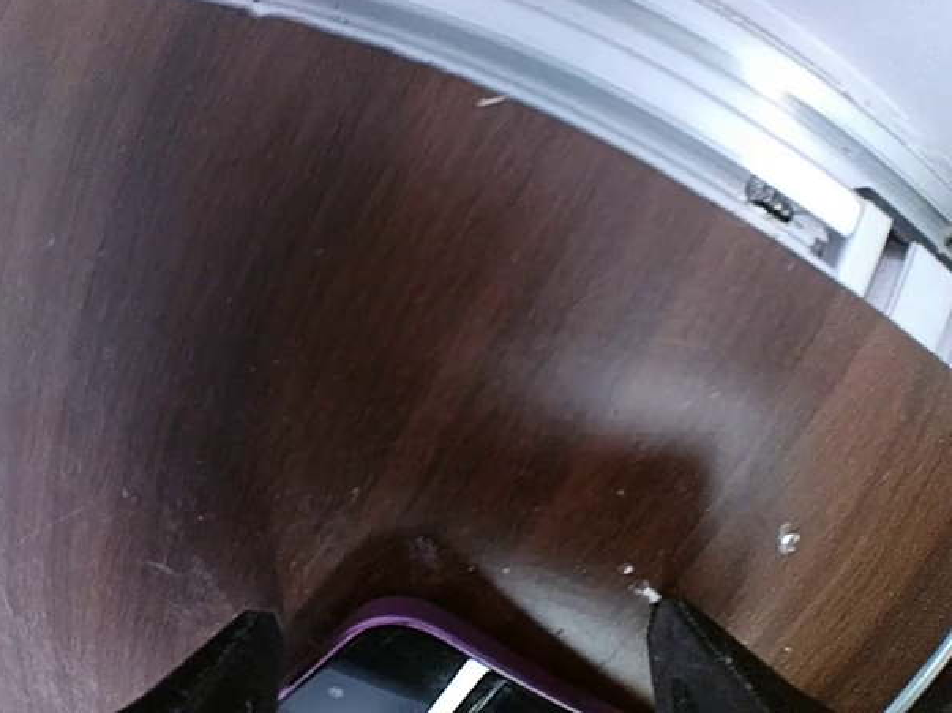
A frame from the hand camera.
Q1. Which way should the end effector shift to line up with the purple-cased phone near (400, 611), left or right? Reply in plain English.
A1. Left for the purple-cased phone near (400, 611).

